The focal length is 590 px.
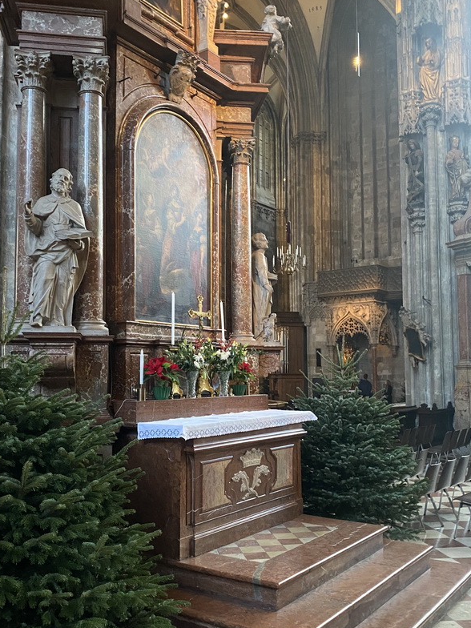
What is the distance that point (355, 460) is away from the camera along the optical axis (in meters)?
5.96

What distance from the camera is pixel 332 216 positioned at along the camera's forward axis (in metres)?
23.8

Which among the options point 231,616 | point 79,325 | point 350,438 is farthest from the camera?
point 350,438

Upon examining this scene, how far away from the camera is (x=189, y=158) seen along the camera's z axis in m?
6.71

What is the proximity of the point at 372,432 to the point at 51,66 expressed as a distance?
4.75 metres

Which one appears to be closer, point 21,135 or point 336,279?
point 21,135

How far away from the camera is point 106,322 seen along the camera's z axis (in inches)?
223

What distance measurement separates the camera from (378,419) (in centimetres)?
644

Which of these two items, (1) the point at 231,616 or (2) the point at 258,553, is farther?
(2) the point at 258,553

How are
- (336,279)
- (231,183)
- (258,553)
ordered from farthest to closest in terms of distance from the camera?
1. (336,279)
2. (231,183)
3. (258,553)

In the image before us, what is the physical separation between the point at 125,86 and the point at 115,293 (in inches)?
83.1

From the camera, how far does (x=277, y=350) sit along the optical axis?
7456 mm

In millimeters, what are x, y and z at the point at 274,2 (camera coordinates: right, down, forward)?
(1509, -12174, 23505)

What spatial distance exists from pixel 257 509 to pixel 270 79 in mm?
25007

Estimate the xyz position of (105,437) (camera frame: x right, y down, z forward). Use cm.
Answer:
(-73, 70, 331)

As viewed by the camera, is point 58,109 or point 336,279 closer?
point 58,109

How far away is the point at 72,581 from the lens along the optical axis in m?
2.77

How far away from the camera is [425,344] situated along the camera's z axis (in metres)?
14.2

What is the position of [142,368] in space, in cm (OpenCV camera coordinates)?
(-80, 47, 508)

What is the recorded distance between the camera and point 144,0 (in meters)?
6.45

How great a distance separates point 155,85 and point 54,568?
5.08 m

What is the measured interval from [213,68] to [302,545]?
5.29 m

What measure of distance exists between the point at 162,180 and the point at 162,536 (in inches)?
145
